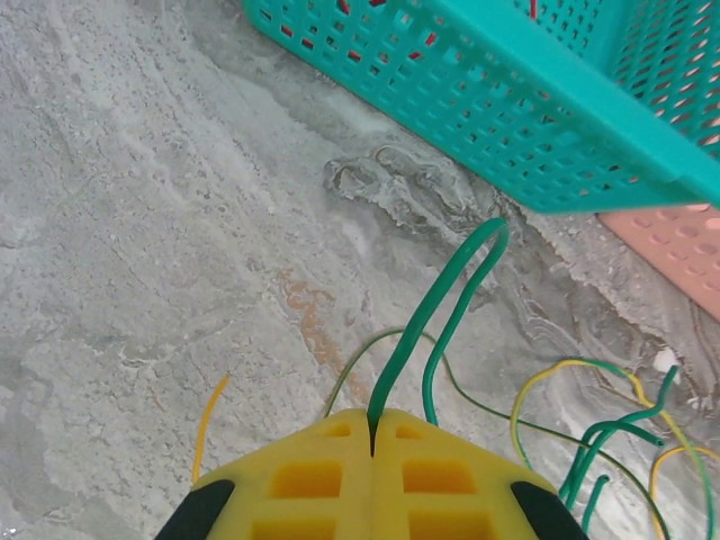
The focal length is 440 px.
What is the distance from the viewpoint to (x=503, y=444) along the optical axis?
8.23 inches

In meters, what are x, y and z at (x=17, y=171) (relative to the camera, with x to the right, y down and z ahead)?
(-0.132, -0.038, 0.166)

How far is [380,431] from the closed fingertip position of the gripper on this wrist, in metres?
0.01

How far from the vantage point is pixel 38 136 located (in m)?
0.17

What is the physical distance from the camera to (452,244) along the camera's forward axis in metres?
0.22

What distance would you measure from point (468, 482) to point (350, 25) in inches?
6.38

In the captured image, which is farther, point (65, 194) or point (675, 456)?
point (675, 456)

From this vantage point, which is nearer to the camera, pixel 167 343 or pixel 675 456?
pixel 167 343

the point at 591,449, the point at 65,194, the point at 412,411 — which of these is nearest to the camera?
the point at 65,194

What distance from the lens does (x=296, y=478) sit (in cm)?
7.2

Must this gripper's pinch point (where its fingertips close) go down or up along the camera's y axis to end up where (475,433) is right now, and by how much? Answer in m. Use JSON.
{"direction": "down", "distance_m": 0.041}

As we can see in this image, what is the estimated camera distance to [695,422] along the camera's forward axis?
9.96 inches

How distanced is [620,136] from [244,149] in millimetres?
148

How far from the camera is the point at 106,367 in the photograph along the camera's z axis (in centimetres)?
16.2

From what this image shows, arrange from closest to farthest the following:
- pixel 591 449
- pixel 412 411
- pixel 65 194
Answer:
pixel 65 194 < pixel 412 411 < pixel 591 449

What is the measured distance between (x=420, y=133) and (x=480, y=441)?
152 millimetres

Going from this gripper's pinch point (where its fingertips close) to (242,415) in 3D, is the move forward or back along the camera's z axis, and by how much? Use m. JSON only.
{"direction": "forward", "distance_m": 0.081}

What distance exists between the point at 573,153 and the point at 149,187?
0.17 meters

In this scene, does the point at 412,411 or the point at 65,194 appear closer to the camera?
the point at 65,194

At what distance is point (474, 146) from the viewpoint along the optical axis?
206 millimetres

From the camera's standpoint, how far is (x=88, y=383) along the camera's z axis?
0.16 meters

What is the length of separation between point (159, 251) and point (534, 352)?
0.18m

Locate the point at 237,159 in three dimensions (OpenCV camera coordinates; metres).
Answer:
(-0.057, -0.050, 0.196)

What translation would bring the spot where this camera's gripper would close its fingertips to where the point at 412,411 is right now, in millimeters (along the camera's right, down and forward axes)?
(20, 28, 105)

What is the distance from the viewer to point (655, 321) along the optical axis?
26.0 cm

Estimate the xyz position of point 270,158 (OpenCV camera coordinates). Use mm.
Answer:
(-43, -51, 201)

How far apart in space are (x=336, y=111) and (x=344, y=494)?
0.630ft
